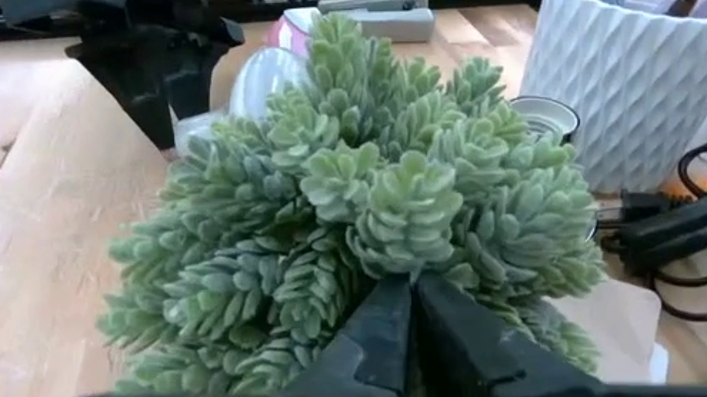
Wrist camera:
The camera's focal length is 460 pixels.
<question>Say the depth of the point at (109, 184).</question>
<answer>322 mm.</answer>
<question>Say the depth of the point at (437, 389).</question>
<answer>85 mm.</answer>
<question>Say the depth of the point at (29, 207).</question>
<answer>305 mm.</answer>
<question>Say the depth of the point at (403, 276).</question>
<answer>99 mm.</answer>
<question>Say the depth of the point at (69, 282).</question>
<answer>259 mm.</answer>
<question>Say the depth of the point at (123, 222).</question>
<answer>294 mm.</answer>
